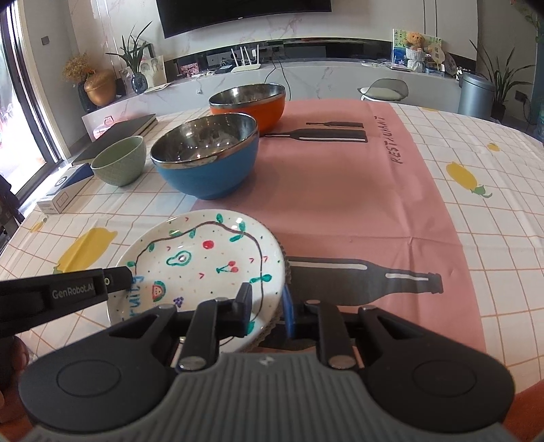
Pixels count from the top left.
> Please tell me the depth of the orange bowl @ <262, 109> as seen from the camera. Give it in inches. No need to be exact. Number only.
14
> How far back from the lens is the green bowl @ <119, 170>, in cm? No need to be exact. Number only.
33
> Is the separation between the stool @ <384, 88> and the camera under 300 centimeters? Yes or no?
Yes.
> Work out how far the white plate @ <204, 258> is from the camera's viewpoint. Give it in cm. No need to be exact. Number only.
19
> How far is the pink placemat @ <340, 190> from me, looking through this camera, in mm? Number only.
281
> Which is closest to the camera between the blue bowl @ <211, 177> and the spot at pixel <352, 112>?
blue bowl @ <211, 177>
